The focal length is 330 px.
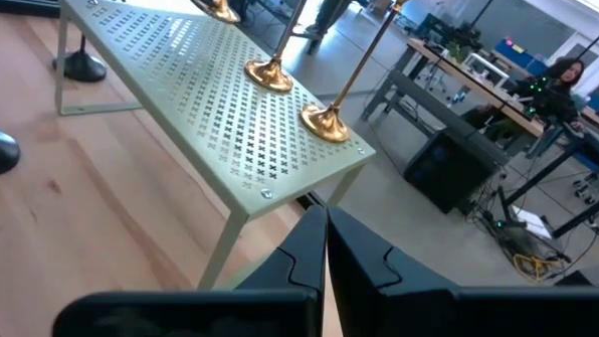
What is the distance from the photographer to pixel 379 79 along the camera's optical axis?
4.26 m

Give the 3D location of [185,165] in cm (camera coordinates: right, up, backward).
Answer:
(-15.9, 0.4, -45.9)

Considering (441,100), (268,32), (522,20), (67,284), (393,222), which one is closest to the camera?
(67,284)

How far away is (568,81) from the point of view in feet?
9.85

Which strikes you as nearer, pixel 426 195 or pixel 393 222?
pixel 393 222

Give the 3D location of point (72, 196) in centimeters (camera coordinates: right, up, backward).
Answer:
(-24.2, -3.0, -34.9)

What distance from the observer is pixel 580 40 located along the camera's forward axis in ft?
15.08

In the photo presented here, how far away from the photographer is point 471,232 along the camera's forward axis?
2510mm

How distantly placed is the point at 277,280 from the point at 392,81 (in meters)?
2.92

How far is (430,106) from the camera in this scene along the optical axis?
8.560 ft

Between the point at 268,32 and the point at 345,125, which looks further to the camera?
the point at 268,32

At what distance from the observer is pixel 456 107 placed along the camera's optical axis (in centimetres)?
281.8

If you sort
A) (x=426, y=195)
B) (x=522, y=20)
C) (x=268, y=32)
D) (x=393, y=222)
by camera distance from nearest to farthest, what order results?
1. (x=393, y=222)
2. (x=426, y=195)
3. (x=268, y=32)
4. (x=522, y=20)

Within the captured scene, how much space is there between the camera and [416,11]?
539.3cm

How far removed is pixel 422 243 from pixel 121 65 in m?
2.12

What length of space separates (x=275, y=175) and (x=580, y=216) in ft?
11.33

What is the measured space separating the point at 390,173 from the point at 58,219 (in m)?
2.47

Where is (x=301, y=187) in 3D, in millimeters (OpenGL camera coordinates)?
(2, -17, -292)

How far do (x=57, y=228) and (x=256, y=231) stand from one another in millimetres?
215

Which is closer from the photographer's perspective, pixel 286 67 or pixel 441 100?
pixel 441 100

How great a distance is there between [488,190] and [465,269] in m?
1.15

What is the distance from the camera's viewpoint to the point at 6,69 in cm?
43.5

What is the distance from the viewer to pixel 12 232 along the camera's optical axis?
297mm
